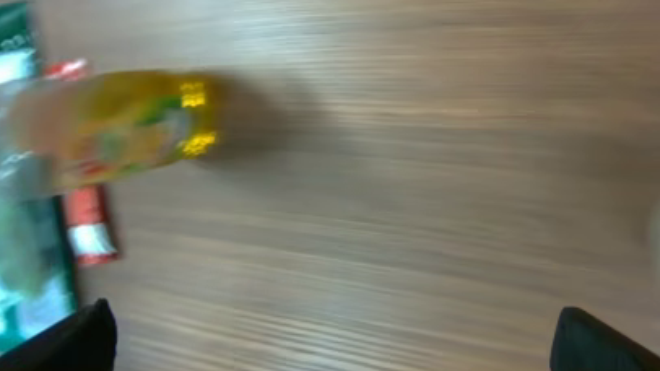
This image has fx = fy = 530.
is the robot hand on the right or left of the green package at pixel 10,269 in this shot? Right
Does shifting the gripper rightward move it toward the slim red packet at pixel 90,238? Nope
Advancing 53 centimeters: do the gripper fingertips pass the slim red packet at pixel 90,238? Yep
